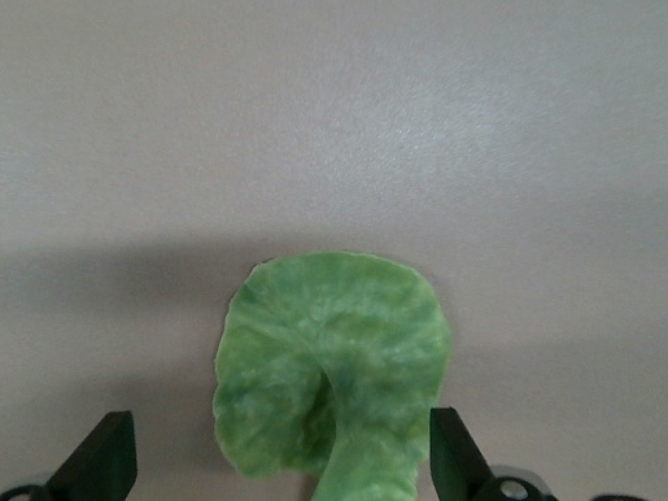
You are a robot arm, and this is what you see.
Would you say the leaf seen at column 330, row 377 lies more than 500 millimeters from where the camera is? No.
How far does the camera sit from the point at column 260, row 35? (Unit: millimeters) Approximately 207 millimeters.
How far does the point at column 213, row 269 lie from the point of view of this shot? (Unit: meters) Approximately 0.216 meters.
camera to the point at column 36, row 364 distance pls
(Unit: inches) Approximately 8.6 inches.
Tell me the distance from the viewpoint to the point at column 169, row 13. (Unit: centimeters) Approximately 20.5 centimeters.
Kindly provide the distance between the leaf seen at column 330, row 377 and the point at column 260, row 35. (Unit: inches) Approximately 5.7 inches.
